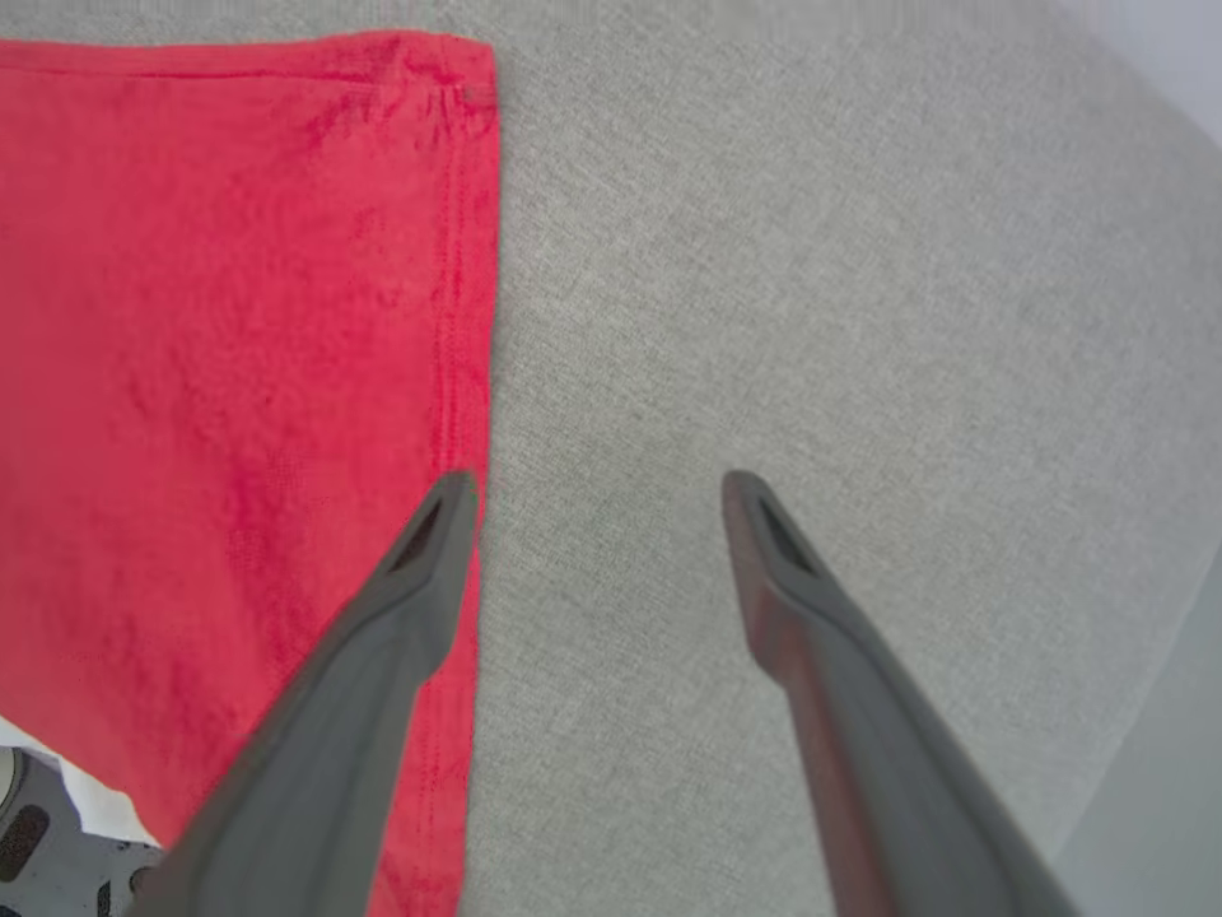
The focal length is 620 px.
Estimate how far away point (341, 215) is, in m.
0.21
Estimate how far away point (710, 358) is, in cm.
23.6
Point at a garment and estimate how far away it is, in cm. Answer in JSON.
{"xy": [136, 250], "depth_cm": 20.7}
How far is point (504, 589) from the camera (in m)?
0.23
